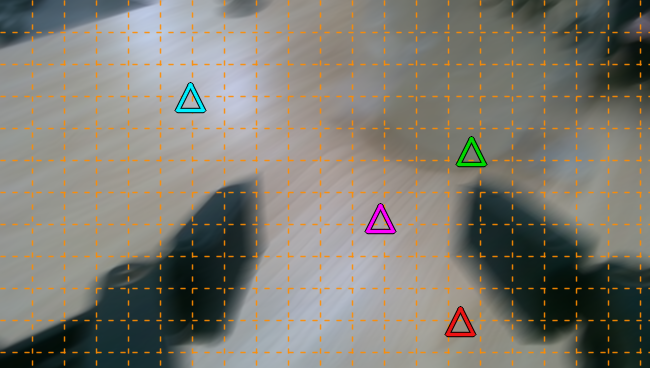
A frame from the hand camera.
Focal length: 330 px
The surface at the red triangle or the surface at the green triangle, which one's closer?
The surface at the red triangle is nearer the lens.
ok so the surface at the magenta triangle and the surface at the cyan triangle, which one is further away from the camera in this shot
Farther: the surface at the cyan triangle
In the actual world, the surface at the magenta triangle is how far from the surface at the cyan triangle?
The distance is about 203 mm.
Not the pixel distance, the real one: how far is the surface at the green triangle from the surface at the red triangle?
About 120 mm.
